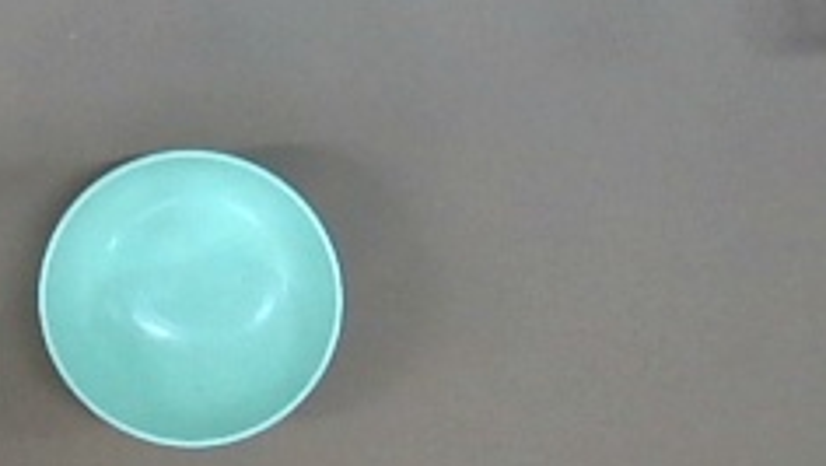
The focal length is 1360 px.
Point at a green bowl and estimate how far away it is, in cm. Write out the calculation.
Pixel: (194, 296)
Edges: (40, 299), (341, 299)
Size in pixels = 341 - 40 = 301 px
Physical size ~ 13.8 cm
Depth = focal length * physical size / size in pixels = 1360 * 13.8 / 301 = 62.4 cm
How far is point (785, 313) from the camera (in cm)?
63.2
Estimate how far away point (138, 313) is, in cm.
63.4
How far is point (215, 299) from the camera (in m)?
0.634
